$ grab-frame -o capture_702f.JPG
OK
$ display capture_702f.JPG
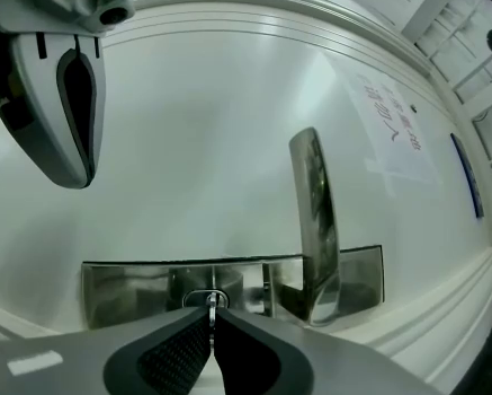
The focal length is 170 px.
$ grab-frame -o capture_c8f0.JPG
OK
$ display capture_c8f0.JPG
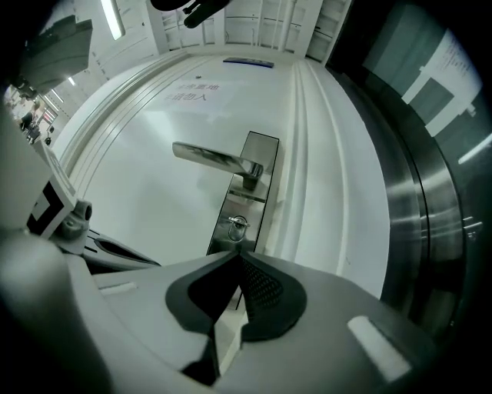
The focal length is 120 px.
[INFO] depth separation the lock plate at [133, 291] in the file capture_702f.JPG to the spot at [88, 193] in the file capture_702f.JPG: 1.1 inches
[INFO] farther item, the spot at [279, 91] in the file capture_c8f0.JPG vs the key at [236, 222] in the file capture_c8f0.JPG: The spot at [279, 91] in the file capture_c8f0.JPG
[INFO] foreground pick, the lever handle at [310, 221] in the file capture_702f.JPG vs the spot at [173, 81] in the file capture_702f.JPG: The lever handle at [310, 221] in the file capture_702f.JPG
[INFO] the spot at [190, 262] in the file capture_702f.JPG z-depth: 5.5 inches
